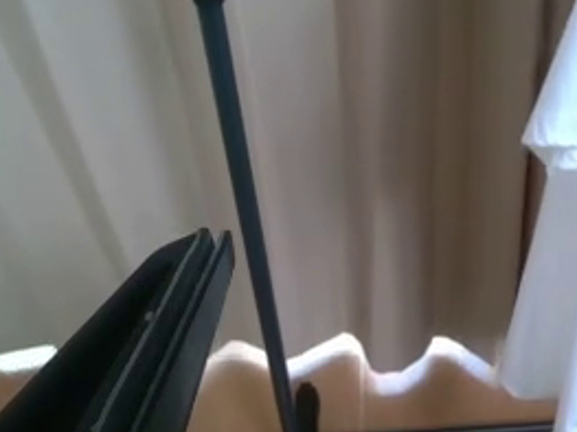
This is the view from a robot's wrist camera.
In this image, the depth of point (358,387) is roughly 130.2 centimeters.
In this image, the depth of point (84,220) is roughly 119.0 centimeters.
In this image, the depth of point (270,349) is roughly 92.8 centimeters.
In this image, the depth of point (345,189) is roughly 110.4 centimeters.
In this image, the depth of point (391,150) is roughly 102.4 centimeters.
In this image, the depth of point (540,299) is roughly 70.5 centimeters.
